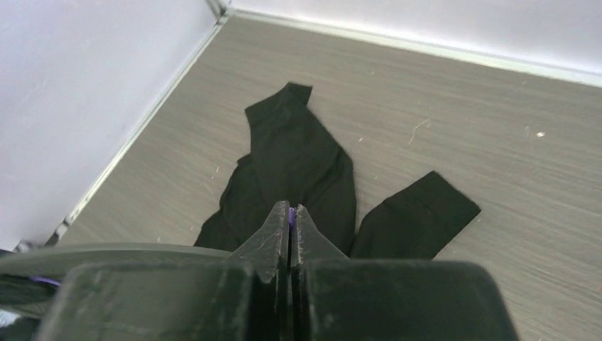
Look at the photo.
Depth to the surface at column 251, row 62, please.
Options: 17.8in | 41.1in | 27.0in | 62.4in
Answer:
27.0in
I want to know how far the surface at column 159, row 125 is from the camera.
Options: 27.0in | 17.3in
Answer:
27.0in
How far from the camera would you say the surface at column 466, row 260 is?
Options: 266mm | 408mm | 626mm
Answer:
408mm
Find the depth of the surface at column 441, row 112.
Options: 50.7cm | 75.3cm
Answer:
50.7cm
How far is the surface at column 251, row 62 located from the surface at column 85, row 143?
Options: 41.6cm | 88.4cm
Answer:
41.6cm
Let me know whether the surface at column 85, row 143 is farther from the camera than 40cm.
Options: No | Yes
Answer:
Yes
